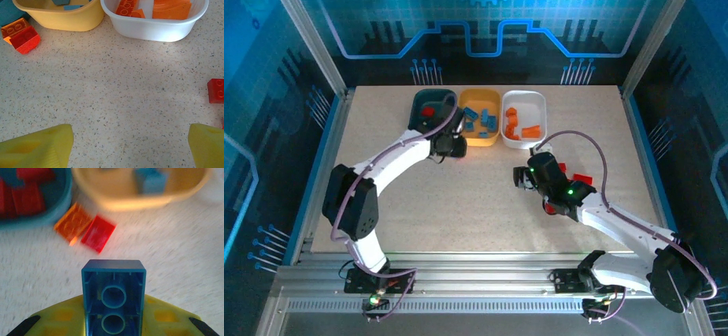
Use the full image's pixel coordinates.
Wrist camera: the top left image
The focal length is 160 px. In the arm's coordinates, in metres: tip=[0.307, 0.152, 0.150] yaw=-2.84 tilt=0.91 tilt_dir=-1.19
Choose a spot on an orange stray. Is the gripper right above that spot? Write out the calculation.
Orange stray: at (14, 27)
Where the gripper would land: (139, 141)
Offset right in the picture ≈ -0.243 m
Offset up in the picture ≈ 0.208 m
Picture right, in the arm's axes = (cos(yaw), sin(yaw)) = (cos(-2.84), sin(-2.84)) = (-0.955, -0.297)
Picture up, in the arm's axes = (-sin(yaw), cos(yaw)) = (0.297, -0.955)
Move = offset right · picture right + offset up · picture up = -0.243 · (-0.955, -0.297) + 0.208 · (0.297, -0.955) = (0.294, -0.126) m
Target = tip + move = (0.307, 0.152) + (0.294, -0.126) = (0.601, 0.026) m
Length of the move = √(0.294² + (-0.126)²) = 0.320 m
Lined up (within 0.02 m)? 0.320 ≥ 0.02, so no
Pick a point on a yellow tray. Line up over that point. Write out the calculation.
Yellow tray: at (59, 19)
Where the gripper would land: (139, 141)
Offset right in the picture ≈ -0.128 m
Offset up in the picture ≈ 0.188 m
Picture right, in the arm's axes = (cos(yaw), sin(yaw)) = (cos(-2.84), sin(-2.84)) = (-0.955, -0.297)
Picture up, in the arm's axes = (-sin(yaw), cos(yaw)) = (0.297, -0.955)
Move = offset right · picture right + offset up · picture up = -0.128 · (-0.955, -0.297) + 0.188 · (0.297, -0.955) = (0.178, -0.142) m
Target = tip + move = (0.307, 0.152) + (0.178, -0.142) = (0.485, 0.010) m
Length of the move = √(0.178² + (-0.142)²) = 0.228 m
Lined up before moving (within 0.02 m)? 0.228 ≥ 0.02, so no
